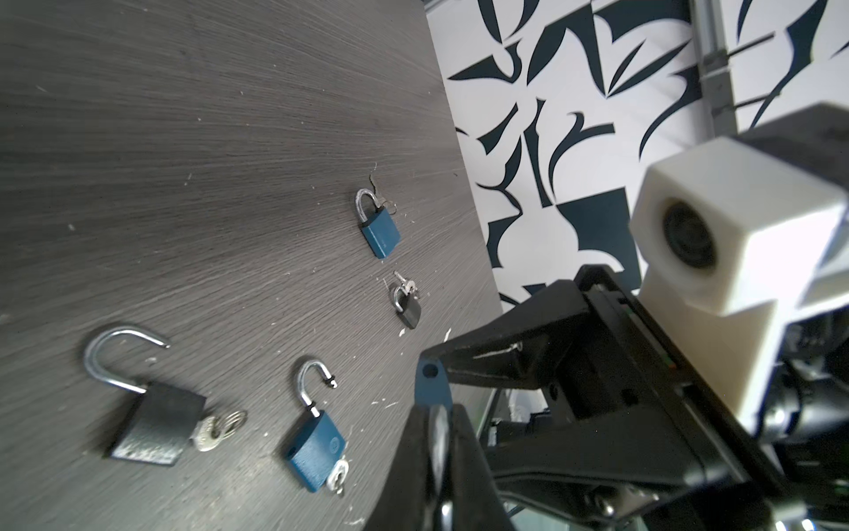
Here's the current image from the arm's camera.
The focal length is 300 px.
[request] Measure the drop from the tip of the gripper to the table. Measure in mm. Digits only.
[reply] 161
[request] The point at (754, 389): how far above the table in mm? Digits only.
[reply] 250
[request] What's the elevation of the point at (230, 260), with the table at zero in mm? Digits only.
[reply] 0
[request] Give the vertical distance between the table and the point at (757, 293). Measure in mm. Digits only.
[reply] 246
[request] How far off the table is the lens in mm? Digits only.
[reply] 215
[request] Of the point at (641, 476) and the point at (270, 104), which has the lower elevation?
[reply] point at (270, 104)
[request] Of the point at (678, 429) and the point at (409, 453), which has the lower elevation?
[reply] point at (409, 453)
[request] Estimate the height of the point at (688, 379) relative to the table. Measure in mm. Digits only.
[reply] 236
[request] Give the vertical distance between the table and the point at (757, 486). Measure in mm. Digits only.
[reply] 245
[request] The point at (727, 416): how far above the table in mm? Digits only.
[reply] 243
